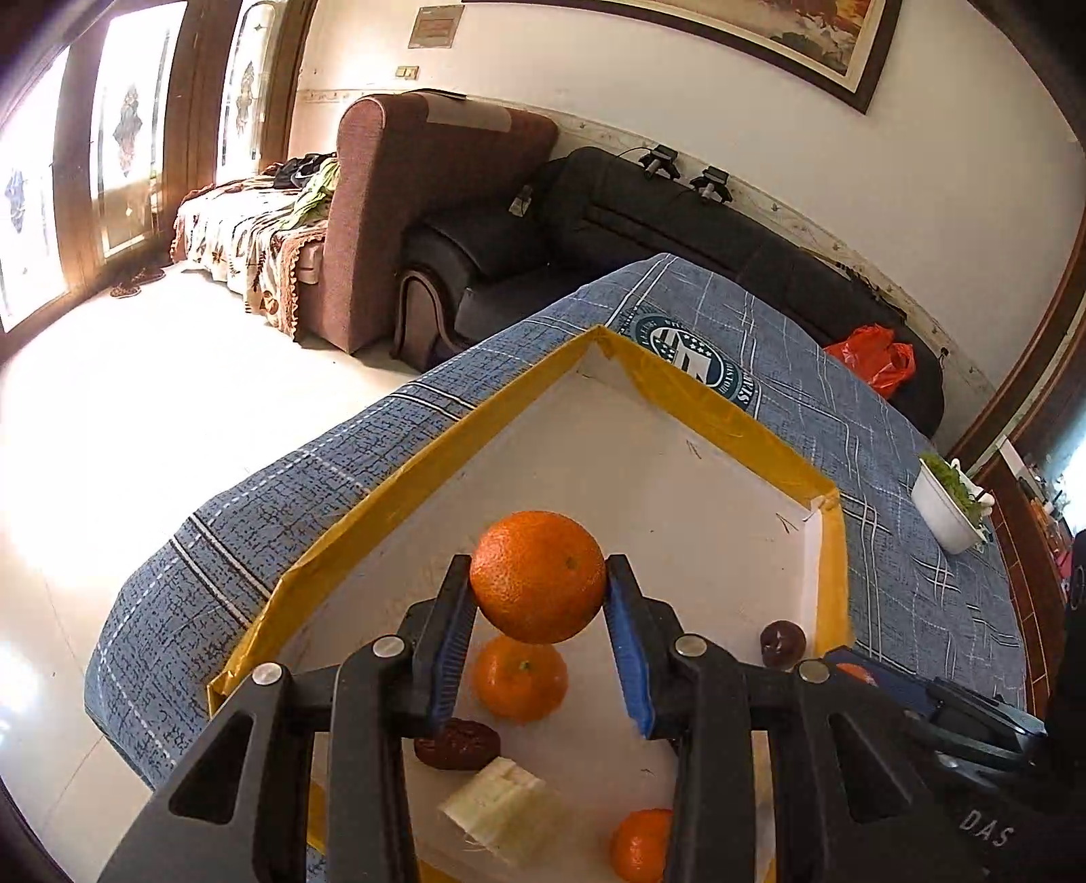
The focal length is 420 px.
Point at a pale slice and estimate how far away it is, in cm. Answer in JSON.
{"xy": [507, 810], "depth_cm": 9.2}
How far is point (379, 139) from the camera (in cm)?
81.4
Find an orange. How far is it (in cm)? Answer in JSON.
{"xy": [537, 565], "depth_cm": 10.0}
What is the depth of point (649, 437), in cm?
28.9
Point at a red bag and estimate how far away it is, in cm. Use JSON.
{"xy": [884, 363], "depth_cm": 85.9}
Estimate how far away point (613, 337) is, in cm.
29.6
